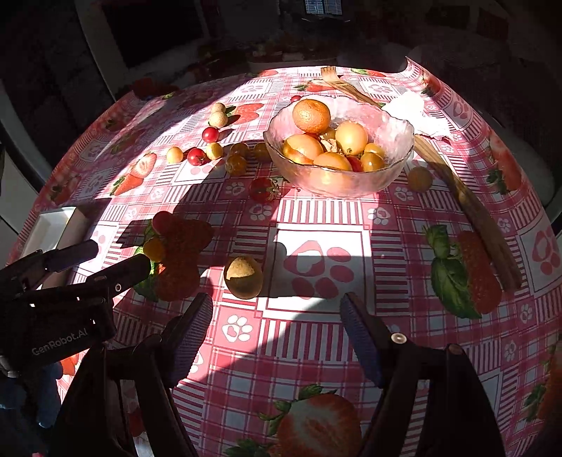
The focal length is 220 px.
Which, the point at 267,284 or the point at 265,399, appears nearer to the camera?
the point at 265,399

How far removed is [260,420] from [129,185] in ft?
0.983

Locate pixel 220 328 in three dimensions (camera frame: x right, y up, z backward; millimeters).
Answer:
(-37, -59, -133)

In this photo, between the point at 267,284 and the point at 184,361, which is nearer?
the point at 184,361

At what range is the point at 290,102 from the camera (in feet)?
0.962

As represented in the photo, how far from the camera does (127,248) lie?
7.21 inches

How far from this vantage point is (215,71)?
88.86 inches

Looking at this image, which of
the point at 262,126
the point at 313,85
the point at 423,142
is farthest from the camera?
the point at 313,85

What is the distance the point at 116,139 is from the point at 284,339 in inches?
21.70

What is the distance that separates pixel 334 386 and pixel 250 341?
6.0 centimetres

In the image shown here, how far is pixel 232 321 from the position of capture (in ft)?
0.442

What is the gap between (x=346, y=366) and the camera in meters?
0.110

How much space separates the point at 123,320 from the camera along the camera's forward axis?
5.63 inches

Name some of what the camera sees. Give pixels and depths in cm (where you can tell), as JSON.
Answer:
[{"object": "glass bowl", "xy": [393, 165]}, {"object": "tan fruit", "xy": [243, 277], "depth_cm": 12.6}, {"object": "mandarin", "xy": [311, 115], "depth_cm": 17.1}, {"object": "tabletop", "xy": [316, 333], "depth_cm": 12.4}]

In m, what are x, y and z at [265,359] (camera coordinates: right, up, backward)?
(-0.006, -0.074, -0.120)

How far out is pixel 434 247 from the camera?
13.8 cm

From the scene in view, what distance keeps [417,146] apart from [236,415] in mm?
302

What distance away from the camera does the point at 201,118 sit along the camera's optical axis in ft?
1.021
